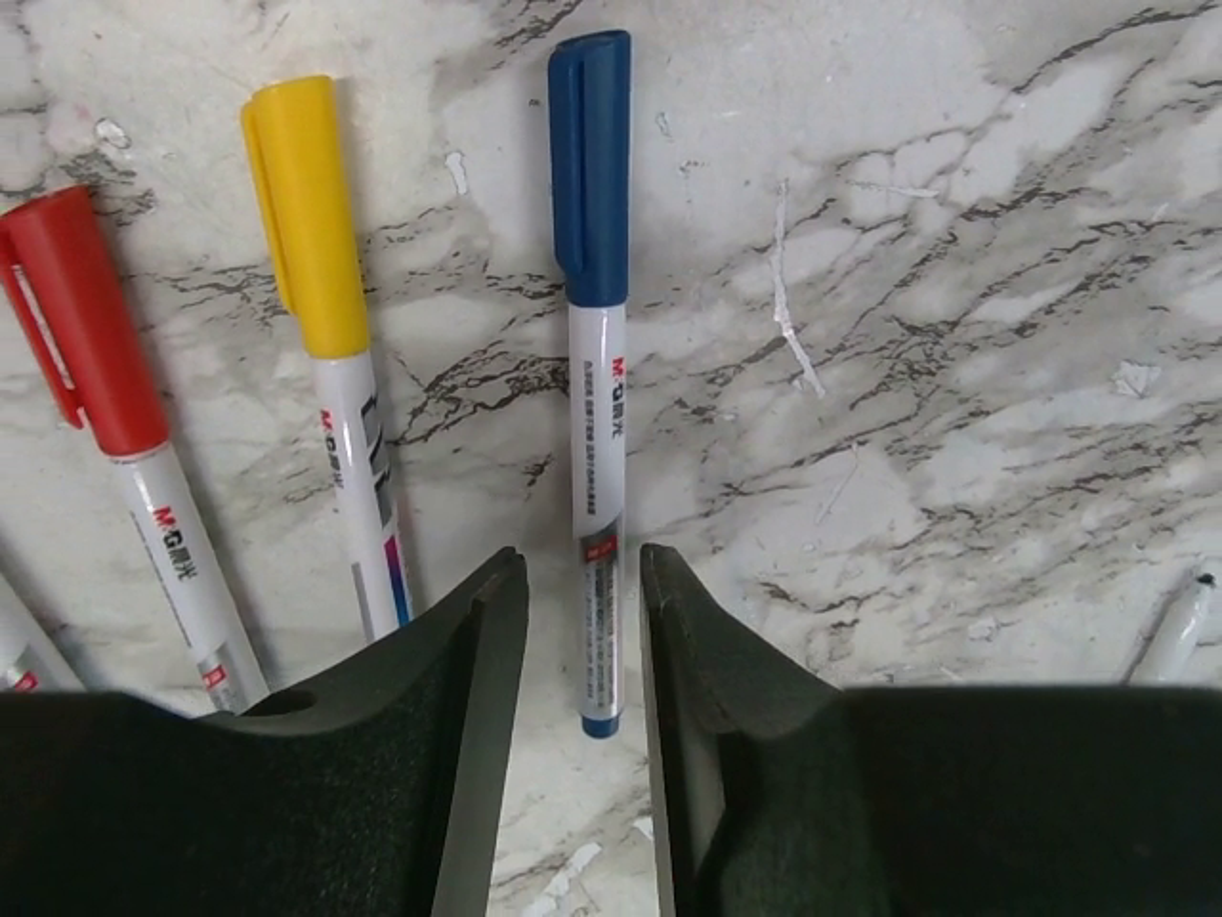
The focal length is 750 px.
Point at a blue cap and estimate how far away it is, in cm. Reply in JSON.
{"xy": [592, 65], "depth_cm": 11.0}
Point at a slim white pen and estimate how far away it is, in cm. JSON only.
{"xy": [58, 258], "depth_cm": 11.1}
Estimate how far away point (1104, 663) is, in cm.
19.9
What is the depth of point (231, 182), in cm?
11.9
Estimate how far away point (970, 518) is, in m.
0.171
